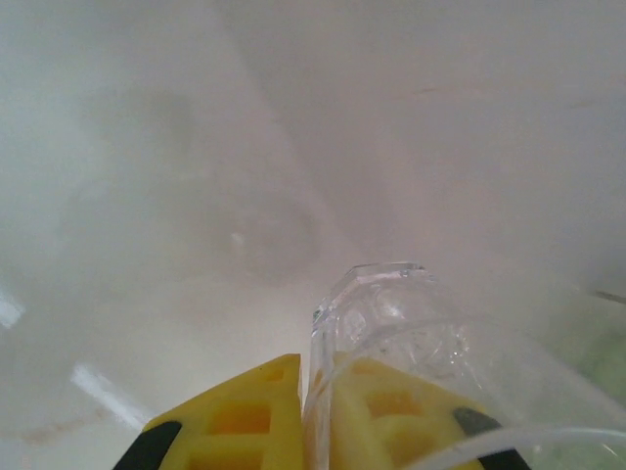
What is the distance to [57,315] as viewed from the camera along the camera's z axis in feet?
0.41

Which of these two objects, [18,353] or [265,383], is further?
[18,353]

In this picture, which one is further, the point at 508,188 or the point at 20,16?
the point at 508,188

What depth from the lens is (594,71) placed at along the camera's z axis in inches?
7.64

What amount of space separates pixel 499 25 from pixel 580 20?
0.05m

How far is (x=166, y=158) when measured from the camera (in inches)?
4.99

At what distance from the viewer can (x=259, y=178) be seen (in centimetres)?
14.1

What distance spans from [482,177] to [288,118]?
10.0 cm

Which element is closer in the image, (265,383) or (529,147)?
(265,383)

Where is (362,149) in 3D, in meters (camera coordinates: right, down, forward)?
(0.020, -0.034, 0.154)

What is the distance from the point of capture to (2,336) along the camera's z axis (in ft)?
0.40

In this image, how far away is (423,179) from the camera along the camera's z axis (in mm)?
169

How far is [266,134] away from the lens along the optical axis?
138mm

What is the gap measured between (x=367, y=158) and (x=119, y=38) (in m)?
0.09

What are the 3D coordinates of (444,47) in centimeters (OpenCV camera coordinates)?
(5.4, -7.7, 15.7)

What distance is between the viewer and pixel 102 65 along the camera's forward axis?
11.4cm

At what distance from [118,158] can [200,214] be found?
3.1 cm
